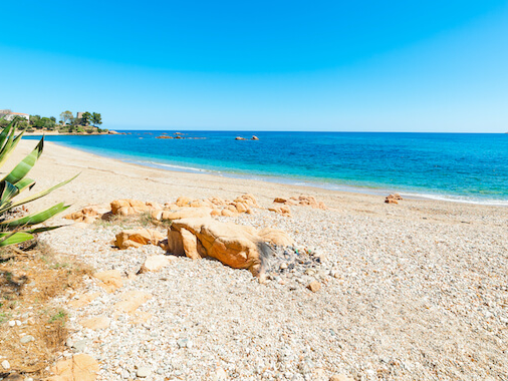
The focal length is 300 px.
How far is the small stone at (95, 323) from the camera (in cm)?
393.2
